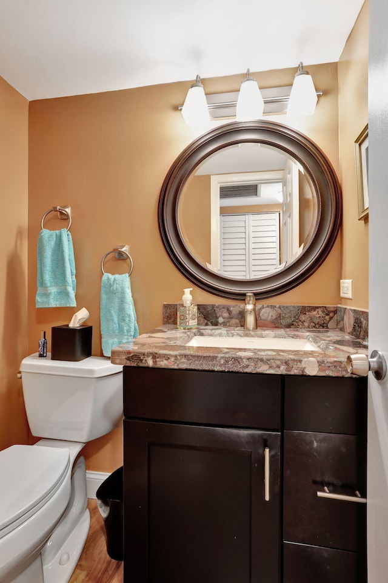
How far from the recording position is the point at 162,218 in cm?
158

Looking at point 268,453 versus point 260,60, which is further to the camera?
point 260,60

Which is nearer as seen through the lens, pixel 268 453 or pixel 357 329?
pixel 268 453

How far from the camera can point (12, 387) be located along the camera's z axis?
167cm

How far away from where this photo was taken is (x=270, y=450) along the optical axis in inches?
34.3

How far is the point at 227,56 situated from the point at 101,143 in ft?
2.44

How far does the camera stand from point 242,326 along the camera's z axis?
1493 millimetres

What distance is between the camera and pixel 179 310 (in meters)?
1.43

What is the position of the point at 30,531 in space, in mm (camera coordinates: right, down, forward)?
(-480, 700, 921)

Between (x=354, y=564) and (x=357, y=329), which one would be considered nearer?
(x=354, y=564)

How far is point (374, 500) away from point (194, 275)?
110 cm

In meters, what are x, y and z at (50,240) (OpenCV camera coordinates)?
(-0.74, -0.26, 1.62)

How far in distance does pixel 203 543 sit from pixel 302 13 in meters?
1.86

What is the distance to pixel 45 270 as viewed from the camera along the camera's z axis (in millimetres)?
1604

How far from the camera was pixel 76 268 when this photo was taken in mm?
1713

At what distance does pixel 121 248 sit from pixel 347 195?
3.59 feet

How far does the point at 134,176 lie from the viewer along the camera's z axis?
164cm

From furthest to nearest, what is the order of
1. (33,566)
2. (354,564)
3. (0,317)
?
1. (0,317)
2. (33,566)
3. (354,564)

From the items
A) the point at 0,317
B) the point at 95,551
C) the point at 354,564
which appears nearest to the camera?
the point at 354,564

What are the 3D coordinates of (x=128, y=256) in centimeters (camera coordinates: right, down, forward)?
(-34, -18, 162)

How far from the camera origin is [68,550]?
1305 mm

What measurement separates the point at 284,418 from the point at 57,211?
1515mm

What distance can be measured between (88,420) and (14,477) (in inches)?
14.7
